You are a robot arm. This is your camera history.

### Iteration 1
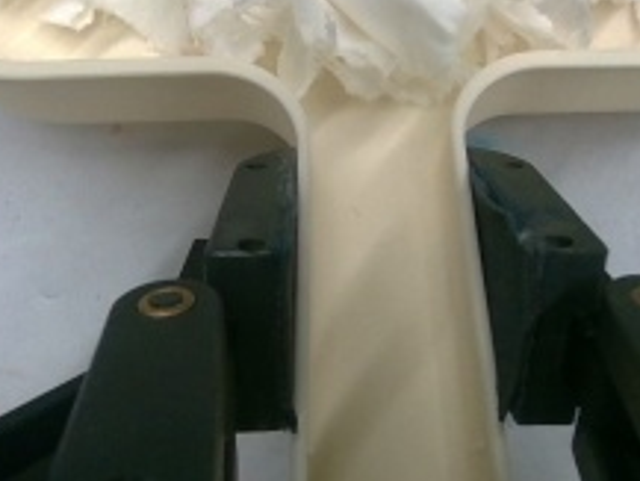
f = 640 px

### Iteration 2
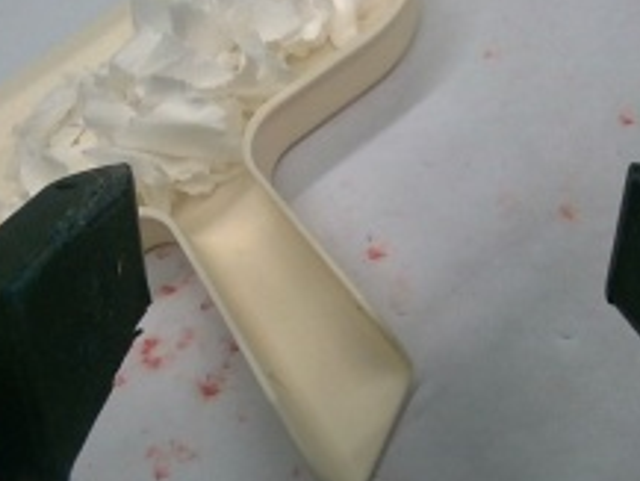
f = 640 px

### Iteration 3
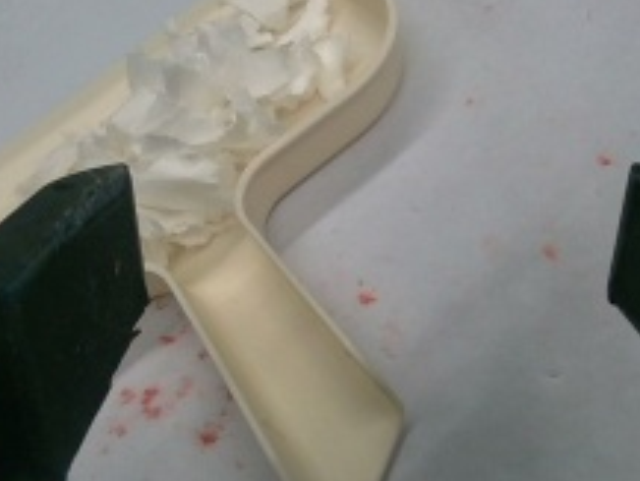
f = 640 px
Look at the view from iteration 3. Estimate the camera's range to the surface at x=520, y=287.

About 5.9 inches.

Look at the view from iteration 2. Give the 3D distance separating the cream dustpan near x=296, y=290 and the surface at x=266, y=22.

The distance is about 3.1 inches.

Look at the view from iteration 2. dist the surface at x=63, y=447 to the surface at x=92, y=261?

About 1.0 inches.

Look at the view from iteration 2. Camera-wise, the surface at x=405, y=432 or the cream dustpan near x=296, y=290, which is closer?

Looks like the surface at x=405, y=432.

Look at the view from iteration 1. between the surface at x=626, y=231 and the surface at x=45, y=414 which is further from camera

The surface at x=626, y=231 is the more distant one.

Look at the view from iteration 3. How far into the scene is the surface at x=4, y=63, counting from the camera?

It's about 10.5 inches away.

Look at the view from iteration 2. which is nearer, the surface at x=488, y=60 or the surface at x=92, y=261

The surface at x=92, y=261 is the nearer one.

